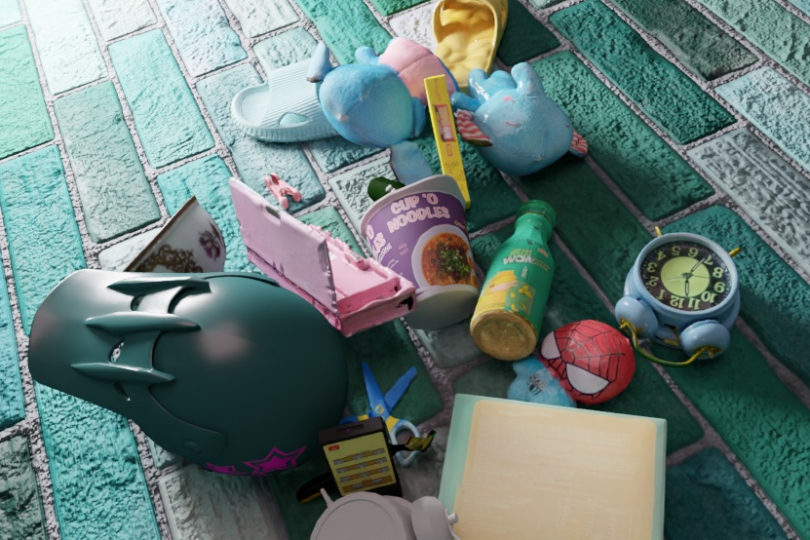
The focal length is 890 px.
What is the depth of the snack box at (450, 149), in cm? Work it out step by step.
Opposite edges: (436, 75), (465, 208)
Actual span parallel to the image plane ~ 15.9 cm
Apparent span = sqrt((465 - 436)**2 + (208 - 75)**2) = 136 px
Depth = focal length * actual span / apparent span = 890 * 15.9 / 136 = 104.1 cm
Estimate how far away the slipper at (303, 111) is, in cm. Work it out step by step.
Opposite edges: (230, 109), (418, 102)
Actual span parallel to the image plane ~ 25.2 cm
Apparent span = sqrt((418 - 230)**2 + (109 - 102)**2) = 188 px
Depth = focal length * actual span / apparent span = 890 * 25.2 / 188 = 119.3 cm
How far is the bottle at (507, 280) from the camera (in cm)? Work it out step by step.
Opposite edges: (536, 199), (497, 359)
Actual span parallel to the image plane ~ 17.5 cm
Apparent span = sqrt((536 - 497)**2 + (359 - 199)**2) = 165 px
Depth = focal length * actual span / apparent span = 890 * 17.5 / 165 = 94.4 cm
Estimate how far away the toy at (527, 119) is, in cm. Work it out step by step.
Opposite edges: (474, 69), (544, 168)
Actual span parallel to the image plane ~ 15.0 cm
Apparent span = sqrt((544 - 474)**2 + (168 - 69)**2) = 121 px
Depth = focal length * actual span / apparent span = 890 * 15.0 / 121 = 110.3 cm
